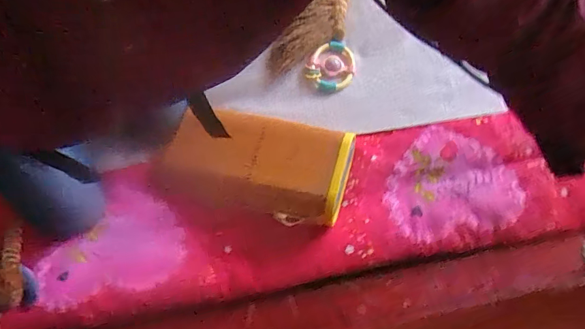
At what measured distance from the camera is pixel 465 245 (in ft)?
2.369

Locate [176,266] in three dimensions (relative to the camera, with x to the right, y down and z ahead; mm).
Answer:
(-199, 174, 717)

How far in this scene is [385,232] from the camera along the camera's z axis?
0.725 m

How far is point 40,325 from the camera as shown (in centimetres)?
63.2

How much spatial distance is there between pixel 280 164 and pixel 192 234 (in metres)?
0.199

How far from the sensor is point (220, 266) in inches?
28.40

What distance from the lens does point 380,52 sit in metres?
0.885

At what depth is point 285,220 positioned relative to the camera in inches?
26.76

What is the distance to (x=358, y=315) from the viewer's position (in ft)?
2.262

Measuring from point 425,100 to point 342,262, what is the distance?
1.222 ft

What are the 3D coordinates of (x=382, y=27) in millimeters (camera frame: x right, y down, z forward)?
(192, -291, 889)

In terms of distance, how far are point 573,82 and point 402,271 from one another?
40.4 cm

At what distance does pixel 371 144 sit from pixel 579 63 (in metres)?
0.424

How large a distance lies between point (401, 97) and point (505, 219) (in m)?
0.307

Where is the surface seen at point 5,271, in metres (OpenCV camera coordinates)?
(-0.441, 0.164, 0.642)

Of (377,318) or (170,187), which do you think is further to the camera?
(170,187)

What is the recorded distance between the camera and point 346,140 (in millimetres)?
714

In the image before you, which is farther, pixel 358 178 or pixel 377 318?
pixel 358 178

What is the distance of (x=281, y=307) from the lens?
0.697 metres

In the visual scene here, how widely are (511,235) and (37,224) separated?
2.634ft
